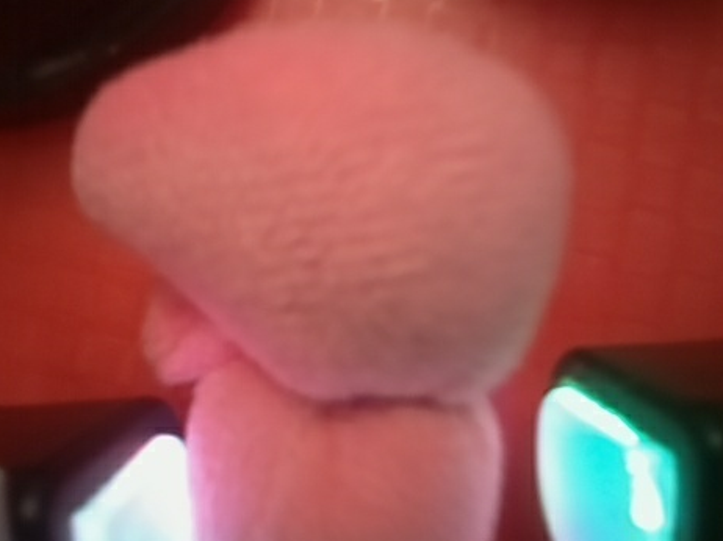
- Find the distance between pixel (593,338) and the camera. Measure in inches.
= 3.1
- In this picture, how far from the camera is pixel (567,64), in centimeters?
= 7.8
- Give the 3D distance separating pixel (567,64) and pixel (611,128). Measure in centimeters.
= 1.2
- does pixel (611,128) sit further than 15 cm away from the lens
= No
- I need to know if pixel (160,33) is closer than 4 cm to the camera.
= No
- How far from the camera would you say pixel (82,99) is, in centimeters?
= 7.5
